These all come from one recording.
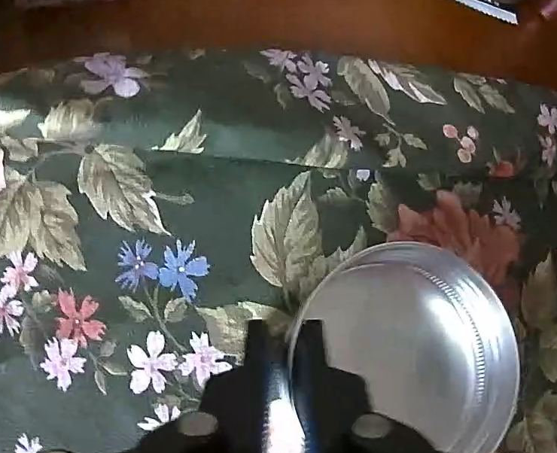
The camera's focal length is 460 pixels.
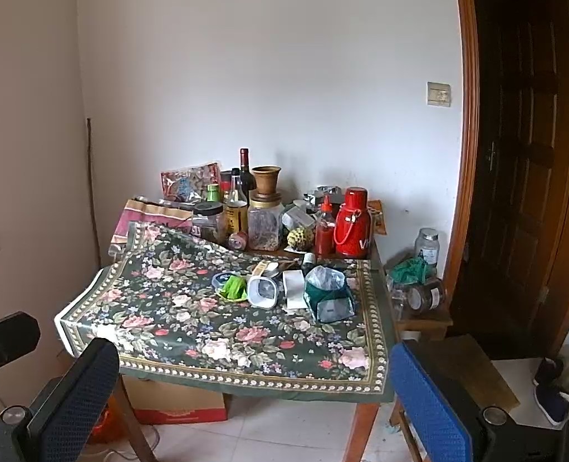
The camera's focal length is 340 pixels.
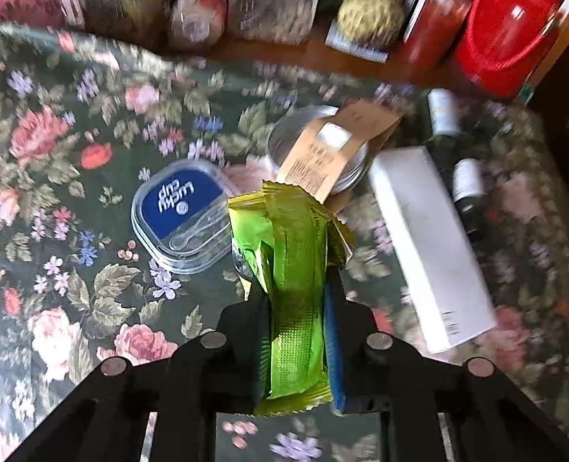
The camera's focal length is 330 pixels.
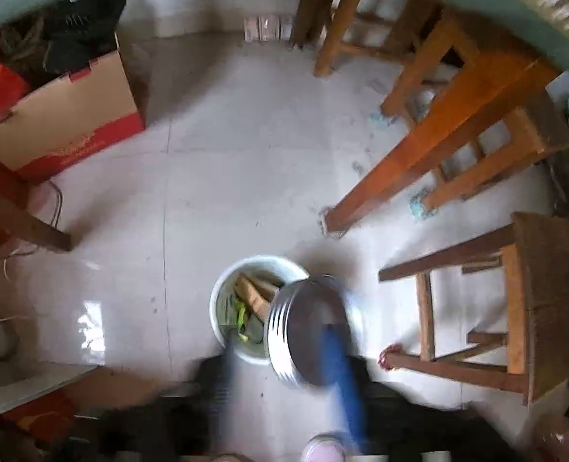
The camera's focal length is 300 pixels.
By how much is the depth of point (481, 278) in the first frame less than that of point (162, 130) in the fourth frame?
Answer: 56.9 cm
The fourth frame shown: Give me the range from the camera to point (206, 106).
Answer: 74.4 cm
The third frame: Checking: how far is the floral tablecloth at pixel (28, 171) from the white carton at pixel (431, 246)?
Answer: 32.2 cm
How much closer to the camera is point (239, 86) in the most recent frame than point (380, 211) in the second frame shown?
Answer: 45.2 cm
